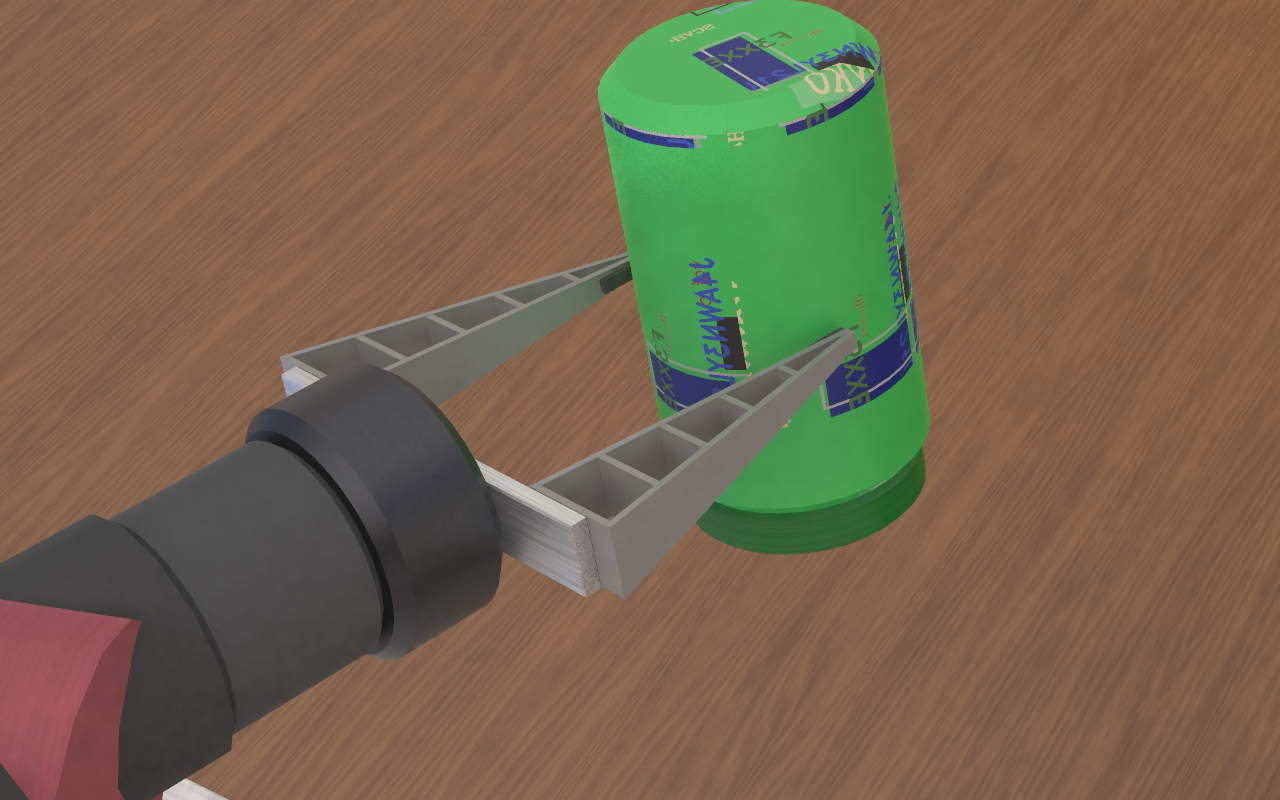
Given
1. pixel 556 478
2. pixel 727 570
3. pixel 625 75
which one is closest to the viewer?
pixel 556 478

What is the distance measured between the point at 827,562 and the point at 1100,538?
0.672 ft

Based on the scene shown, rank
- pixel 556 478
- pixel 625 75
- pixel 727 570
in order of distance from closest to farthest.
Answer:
1. pixel 556 478
2. pixel 625 75
3. pixel 727 570

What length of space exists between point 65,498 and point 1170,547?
81.7 cm

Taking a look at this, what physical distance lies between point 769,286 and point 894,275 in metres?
0.043

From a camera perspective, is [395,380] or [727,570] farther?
[727,570]

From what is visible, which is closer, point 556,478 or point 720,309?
point 556,478

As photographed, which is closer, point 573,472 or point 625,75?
point 573,472

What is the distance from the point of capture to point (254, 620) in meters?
0.715

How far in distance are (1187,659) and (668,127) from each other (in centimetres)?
133.3

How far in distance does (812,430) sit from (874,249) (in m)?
0.056

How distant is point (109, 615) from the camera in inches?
27.39

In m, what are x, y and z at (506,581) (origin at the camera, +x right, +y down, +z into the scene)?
(-0.096, 0.131, 2.074)

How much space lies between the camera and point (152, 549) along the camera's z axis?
0.713 metres

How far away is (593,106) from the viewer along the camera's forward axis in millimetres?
2483

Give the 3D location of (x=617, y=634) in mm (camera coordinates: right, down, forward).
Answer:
(-16, 167, 2039)

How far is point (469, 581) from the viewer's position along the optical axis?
2.460 feet

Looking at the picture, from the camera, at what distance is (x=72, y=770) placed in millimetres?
659

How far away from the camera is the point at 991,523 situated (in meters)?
2.125

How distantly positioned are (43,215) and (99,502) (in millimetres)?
343

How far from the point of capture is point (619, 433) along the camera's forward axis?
7.179ft

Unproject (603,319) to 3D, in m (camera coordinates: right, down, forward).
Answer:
(-0.029, -0.064, 2.283)

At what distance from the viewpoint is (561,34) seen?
2.559m
